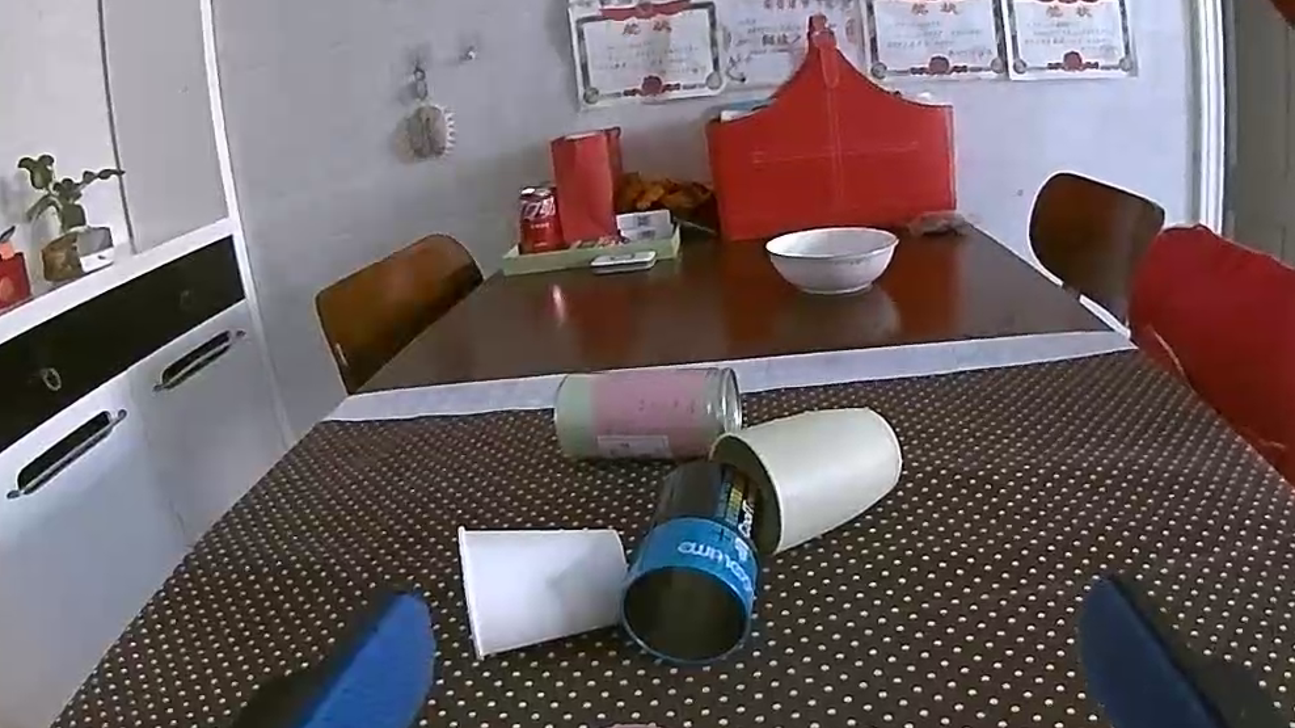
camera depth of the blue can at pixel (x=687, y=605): 16.0 inches
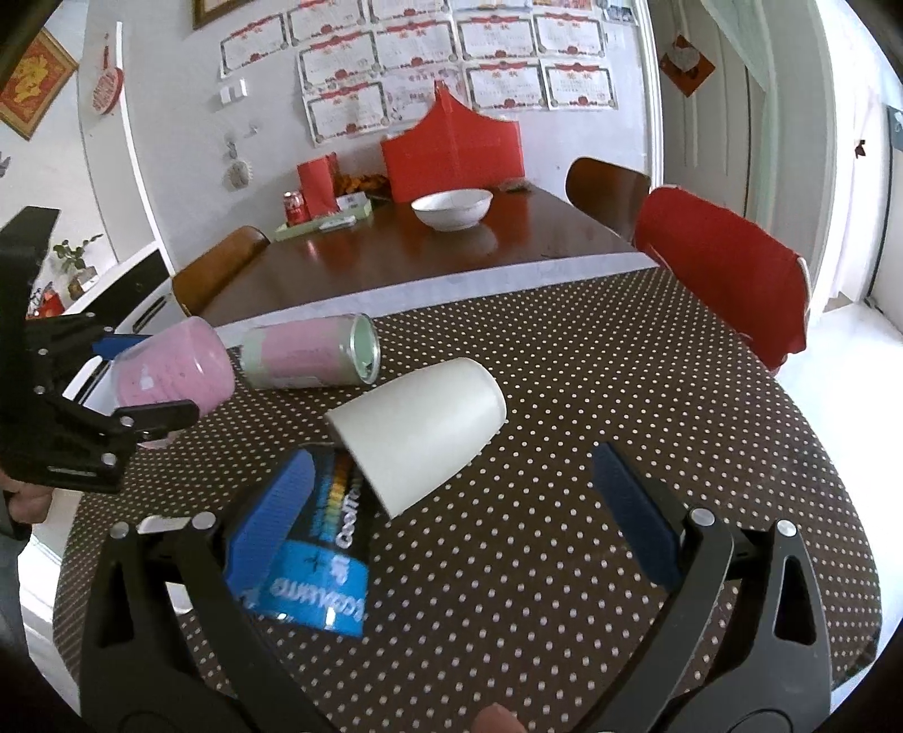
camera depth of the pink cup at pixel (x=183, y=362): 5.7 inches
